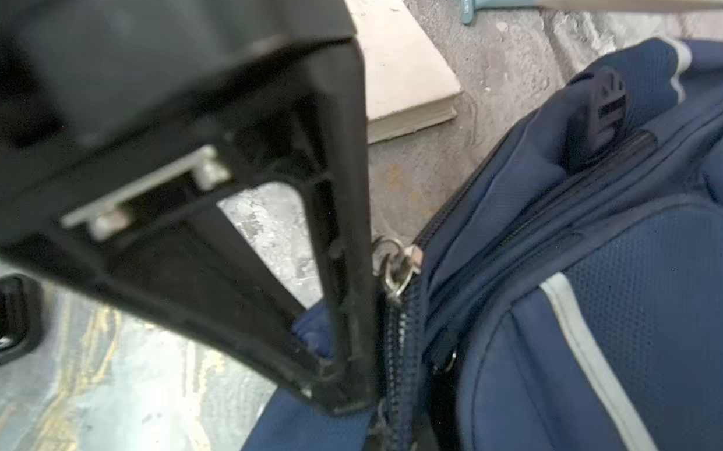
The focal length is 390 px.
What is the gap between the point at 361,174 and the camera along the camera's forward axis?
0.213 ft

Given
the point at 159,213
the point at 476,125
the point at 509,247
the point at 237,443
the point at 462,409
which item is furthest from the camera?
the point at 476,125

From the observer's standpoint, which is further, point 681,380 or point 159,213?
point 681,380

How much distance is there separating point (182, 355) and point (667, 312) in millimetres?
197

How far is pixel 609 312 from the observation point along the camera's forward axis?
0.384ft

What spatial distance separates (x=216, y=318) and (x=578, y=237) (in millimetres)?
110

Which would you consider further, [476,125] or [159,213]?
[476,125]

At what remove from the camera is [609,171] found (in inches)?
5.67

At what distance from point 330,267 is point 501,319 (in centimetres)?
6.4

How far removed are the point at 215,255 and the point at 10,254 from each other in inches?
1.47

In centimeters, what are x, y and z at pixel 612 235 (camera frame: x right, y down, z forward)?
(8.5, 0.3, 12.5)

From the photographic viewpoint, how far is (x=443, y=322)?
11.5 centimetres

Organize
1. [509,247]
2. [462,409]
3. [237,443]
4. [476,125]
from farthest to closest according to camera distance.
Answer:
[476,125]
[237,443]
[509,247]
[462,409]

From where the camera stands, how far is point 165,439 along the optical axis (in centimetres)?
17.8

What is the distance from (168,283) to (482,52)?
0.28 metres

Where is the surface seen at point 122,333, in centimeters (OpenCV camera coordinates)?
(-11.0, 4.7, 19.7)

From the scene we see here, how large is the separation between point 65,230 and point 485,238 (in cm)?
10.7

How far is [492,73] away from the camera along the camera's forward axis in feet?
0.92

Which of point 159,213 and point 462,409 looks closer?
point 159,213

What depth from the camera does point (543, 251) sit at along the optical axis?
12.4 cm

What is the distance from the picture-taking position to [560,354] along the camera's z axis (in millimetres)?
112

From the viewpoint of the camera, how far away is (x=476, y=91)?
0.27 meters

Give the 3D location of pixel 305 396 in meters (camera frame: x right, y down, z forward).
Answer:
(-0.013, 0.037, 0.096)
